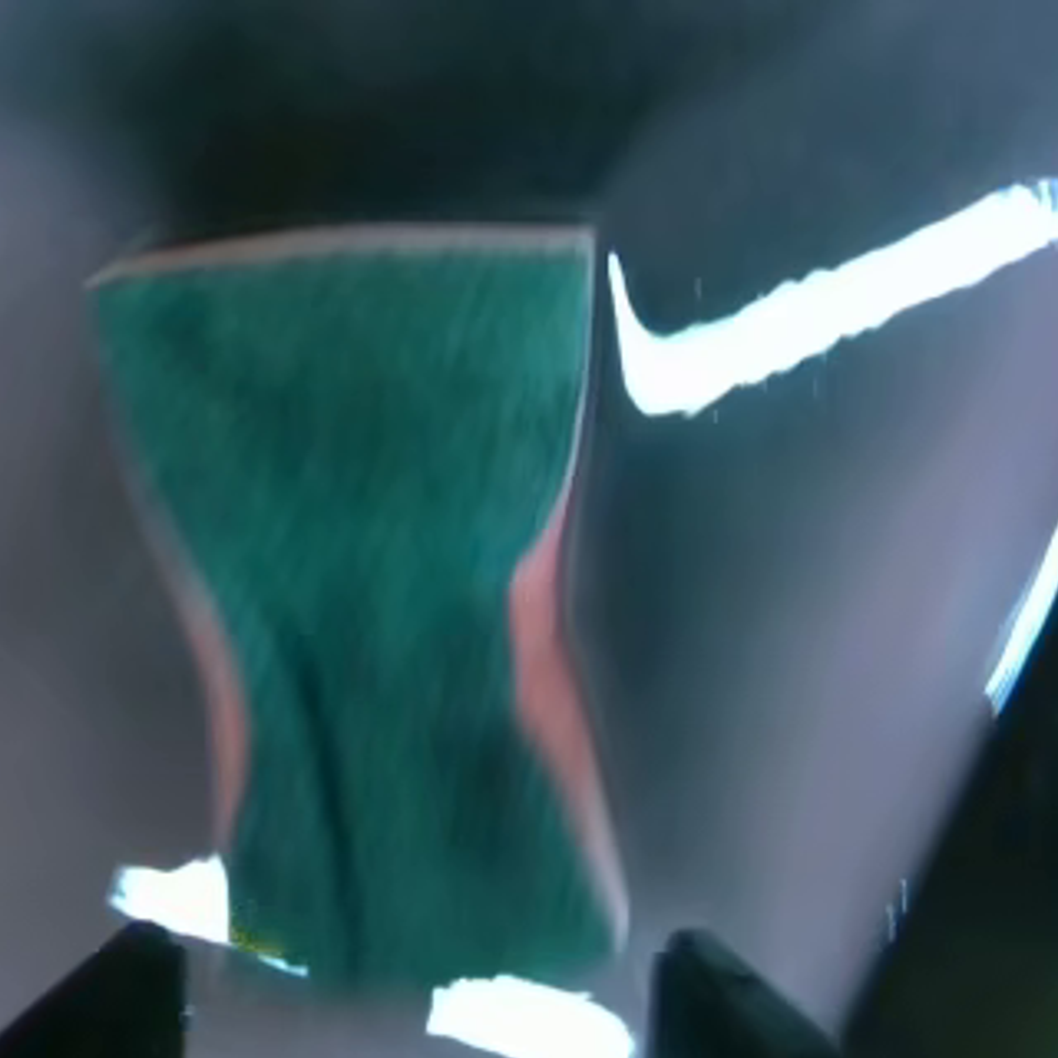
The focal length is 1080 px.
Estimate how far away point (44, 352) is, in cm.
14.4
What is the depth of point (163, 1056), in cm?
9.1
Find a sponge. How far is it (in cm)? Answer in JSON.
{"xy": [345, 365], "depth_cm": 11.4}
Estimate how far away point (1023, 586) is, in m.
0.14
